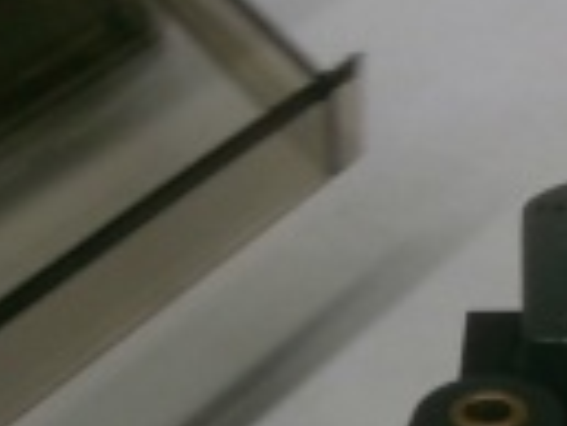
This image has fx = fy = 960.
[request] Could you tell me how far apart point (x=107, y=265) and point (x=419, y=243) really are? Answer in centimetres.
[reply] 7.8 centimetres.
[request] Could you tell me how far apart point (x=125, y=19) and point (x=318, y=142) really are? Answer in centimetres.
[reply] 8.4 centimetres.
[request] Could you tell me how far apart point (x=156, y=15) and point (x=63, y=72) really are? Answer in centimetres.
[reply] 2.3 centimetres.
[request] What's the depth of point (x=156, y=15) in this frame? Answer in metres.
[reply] 0.222 metres.
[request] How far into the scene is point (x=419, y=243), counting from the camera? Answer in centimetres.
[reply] 19.2 centimetres.
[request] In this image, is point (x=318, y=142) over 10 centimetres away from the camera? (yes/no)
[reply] Yes.
